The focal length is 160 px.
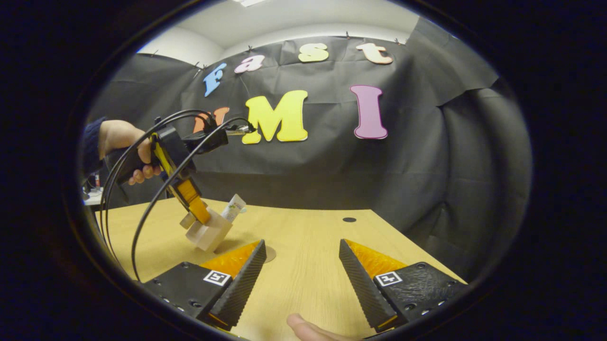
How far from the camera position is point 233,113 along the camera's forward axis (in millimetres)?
765

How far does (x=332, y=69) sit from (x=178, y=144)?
83.8 cm

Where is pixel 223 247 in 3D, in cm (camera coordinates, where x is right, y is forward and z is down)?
(-21.9, 31.2, 22.0)

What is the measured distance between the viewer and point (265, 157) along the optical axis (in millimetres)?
714

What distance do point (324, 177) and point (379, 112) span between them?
1.384 feet

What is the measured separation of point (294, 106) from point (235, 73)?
63.8 cm

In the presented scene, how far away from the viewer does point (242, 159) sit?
739mm

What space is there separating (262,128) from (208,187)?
51.5 cm

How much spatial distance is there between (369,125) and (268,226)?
60.9 centimetres

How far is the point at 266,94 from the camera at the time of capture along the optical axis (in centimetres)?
70.9

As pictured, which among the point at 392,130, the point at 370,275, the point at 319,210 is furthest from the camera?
the point at 319,210

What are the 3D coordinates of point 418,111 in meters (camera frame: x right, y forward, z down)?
(0.562, 0.534, -0.357)

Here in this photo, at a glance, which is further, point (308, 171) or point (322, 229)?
point (308, 171)

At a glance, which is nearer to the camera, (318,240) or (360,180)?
(318,240)

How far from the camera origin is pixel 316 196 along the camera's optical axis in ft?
2.282

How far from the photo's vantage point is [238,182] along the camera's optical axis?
74.5 centimetres

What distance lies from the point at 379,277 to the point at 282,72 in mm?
1012

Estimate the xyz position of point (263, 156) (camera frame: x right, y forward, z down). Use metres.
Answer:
(-0.208, 0.717, -0.099)

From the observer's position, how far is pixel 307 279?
224 millimetres

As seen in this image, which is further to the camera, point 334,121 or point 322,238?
point 334,121

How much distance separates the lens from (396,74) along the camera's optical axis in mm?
538

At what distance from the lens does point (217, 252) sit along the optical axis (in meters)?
0.279

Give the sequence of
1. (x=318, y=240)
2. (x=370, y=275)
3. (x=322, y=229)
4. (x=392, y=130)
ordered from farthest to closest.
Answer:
(x=392, y=130), (x=322, y=229), (x=318, y=240), (x=370, y=275)
